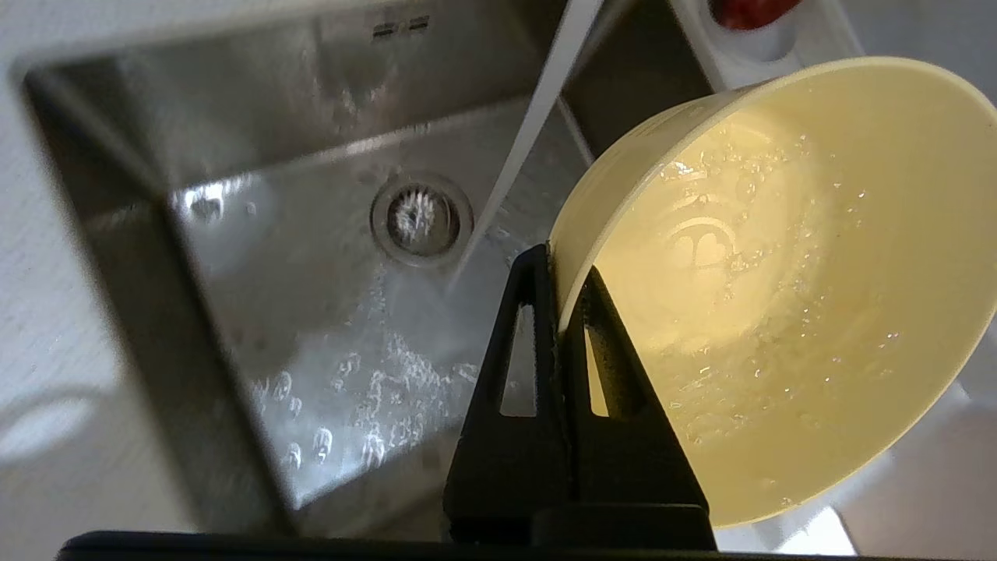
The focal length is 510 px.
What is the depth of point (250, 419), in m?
0.493
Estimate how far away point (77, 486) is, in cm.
27.5
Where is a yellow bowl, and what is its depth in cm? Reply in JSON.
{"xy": [780, 216], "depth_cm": 16.9}
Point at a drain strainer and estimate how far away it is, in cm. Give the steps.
Location: (420, 209)
Edges: (400, 260), (442, 177)
Size in pixels = √((442 − 400)² + (260 − 177)²) = 93 px
Physical size ≈ 11.1 cm
Depth = focal length × physical size / size in pixels = 510 × 11.1 / 93 = 60.9 cm
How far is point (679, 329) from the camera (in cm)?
18.3
